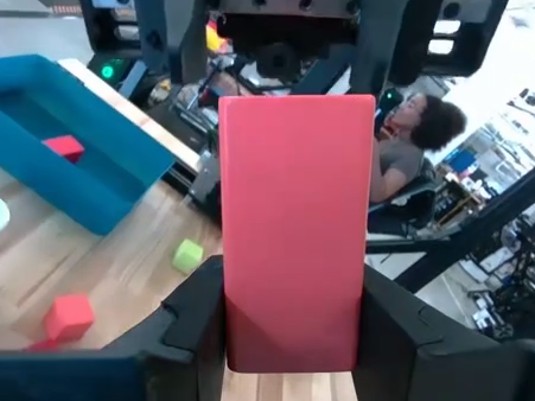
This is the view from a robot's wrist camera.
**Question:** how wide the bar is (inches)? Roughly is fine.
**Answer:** 1 inch

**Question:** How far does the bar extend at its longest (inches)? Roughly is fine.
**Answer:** 2 inches

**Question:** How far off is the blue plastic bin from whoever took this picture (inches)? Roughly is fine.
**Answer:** 21 inches

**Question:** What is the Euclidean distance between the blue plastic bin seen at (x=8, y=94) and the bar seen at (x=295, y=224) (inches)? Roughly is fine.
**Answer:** 24 inches

